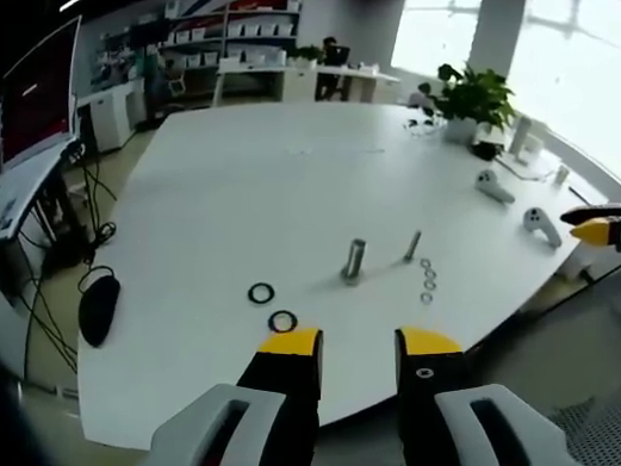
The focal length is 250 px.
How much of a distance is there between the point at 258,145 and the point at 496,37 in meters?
2.923

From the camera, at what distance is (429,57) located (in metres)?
2.794

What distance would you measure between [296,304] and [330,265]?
3.31 inches

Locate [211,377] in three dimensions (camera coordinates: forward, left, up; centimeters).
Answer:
(23.5, 11.7, -15.9)

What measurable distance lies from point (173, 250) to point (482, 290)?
1.645ft

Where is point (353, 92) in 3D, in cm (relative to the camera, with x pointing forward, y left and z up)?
(331.1, -57.2, 208.9)

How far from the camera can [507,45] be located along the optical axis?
1470mm

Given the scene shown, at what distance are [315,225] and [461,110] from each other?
80.9 cm

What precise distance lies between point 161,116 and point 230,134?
381.7 centimetres

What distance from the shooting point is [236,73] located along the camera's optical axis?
14.253ft

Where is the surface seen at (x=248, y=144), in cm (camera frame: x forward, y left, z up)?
(68.0, 18.4, 24.7)

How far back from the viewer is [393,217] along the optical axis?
0.462 metres

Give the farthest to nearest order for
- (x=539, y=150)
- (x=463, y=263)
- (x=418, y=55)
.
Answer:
(x=418, y=55), (x=539, y=150), (x=463, y=263)

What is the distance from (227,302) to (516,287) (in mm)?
466

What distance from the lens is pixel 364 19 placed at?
150.24 inches

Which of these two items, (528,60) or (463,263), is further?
(528,60)

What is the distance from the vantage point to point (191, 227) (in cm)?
41.4

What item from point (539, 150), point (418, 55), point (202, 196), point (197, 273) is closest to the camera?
point (197, 273)

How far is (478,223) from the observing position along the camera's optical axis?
0.464 meters

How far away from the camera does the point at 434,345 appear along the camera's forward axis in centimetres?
7.9

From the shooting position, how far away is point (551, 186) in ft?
2.305

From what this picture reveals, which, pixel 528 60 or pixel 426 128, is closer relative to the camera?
pixel 426 128
